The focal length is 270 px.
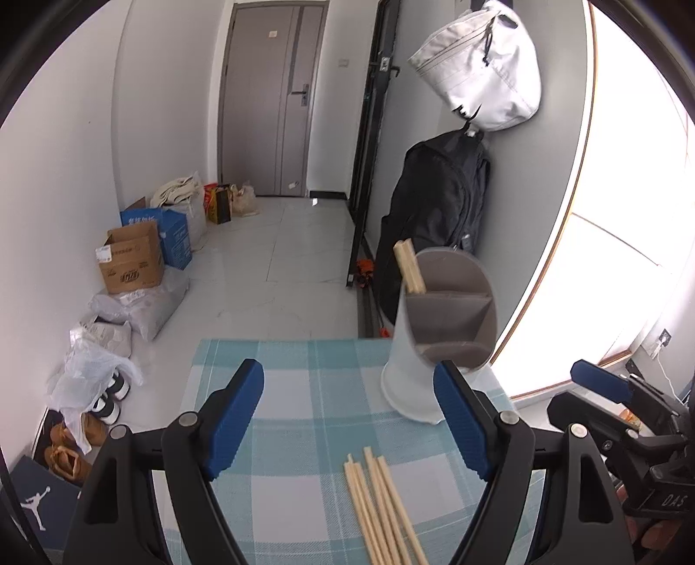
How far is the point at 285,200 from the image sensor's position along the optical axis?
2221 mm

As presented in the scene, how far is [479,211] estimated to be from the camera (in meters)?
0.46

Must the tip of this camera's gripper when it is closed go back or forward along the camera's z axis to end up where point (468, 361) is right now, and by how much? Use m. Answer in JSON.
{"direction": "forward", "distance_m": 0.119}

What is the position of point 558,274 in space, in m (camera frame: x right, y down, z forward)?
(0.387, -0.040, 0.377)

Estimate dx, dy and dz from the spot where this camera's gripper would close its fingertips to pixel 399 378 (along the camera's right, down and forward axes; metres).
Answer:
(0.057, 0.053, 0.144)

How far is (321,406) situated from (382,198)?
3.833ft

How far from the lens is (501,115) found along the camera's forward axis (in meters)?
0.33

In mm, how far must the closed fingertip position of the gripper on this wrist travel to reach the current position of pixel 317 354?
244

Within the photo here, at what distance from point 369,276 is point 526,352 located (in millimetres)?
805

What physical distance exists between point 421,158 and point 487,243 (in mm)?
221

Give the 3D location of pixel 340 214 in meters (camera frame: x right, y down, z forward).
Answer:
(-0.054, -0.646, 2.051)

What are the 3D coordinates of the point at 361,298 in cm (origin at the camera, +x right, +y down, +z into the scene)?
(6.3, 0.9, 117.0)

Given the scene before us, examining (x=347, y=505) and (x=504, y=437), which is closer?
(x=504, y=437)

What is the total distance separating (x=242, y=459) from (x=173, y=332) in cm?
85.0

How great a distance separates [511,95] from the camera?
0.910ft

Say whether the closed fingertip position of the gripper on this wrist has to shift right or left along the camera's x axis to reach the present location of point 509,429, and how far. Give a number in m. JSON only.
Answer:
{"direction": "right", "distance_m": 0.049}

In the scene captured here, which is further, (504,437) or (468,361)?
(468,361)

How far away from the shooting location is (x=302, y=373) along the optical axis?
0.34m

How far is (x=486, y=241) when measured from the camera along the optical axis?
0.49 metres

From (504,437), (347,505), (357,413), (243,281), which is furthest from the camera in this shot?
(243,281)

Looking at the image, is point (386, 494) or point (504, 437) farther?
point (386, 494)

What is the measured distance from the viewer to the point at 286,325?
1.01m

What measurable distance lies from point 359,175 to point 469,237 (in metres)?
1.79

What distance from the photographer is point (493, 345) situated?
0.24 metres

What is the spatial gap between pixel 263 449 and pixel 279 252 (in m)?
1.31

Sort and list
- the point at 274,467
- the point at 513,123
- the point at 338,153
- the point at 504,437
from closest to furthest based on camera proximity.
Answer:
the point at 504,437 < the point at 274,467 < the point at 513,123 < the point at 338,153

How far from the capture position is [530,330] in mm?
457
